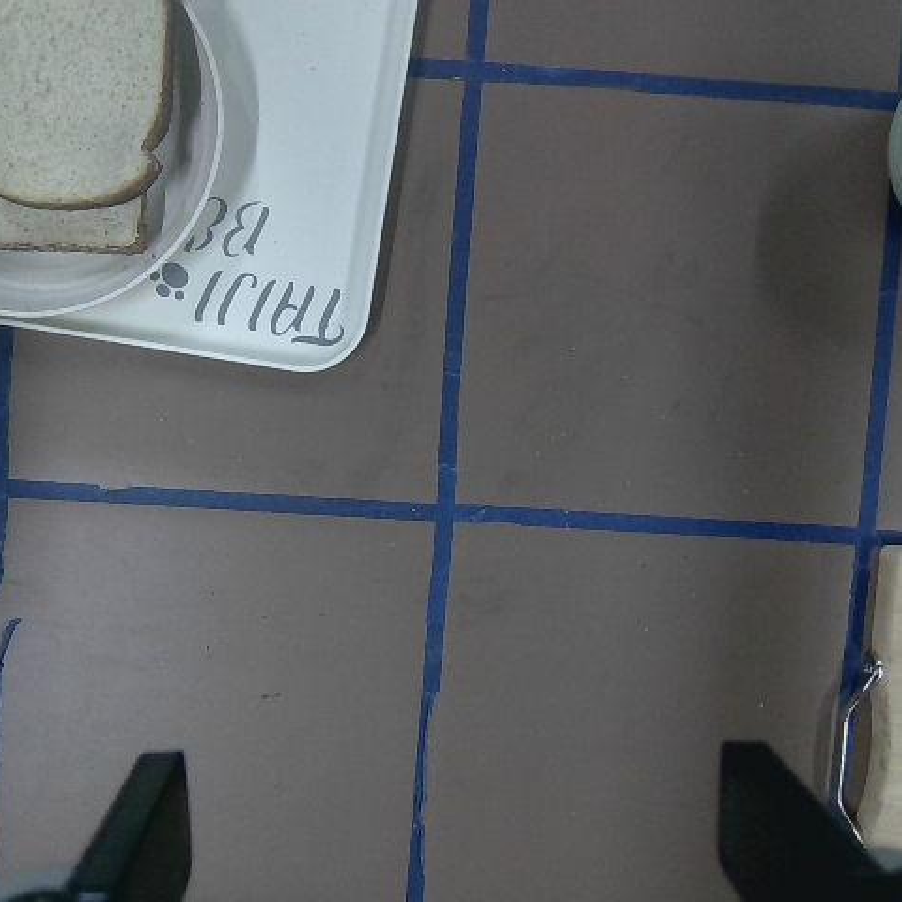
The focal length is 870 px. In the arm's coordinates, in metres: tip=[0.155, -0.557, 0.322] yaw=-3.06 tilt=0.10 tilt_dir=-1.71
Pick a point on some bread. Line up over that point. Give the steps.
Bread: at (61, 83)
Spot straight below the gripper: (394, 549)
Error right in the picture: about -0.158 m
Error up in the picture: about 0.236 m
Picture right, in the arm's axes = (cos(yaw), sin(yaw)) = (cos(-3.06), sin(-3.06)) = (-0.997, -0.082)
Picture up, in the arm's axes = (-sin(yaw), cos(yaw)) = (0.082, -0.997)
Move = error right * picture right + error up * picture up = -0.158 * (-0.997, -0.082) + 0.236 * (0.082, -0.997) = (0.177, -0.222) m
Target = tip + move = (0.155, -0.557) + (0.177, -0.222) = (0.332, -0.779) m
Distance to move = sqrt(0.177^2 + (-0.222)^2) = 0.284 m
Already lined up (within 0.02 m)? 0.284 >= 0.02, so no
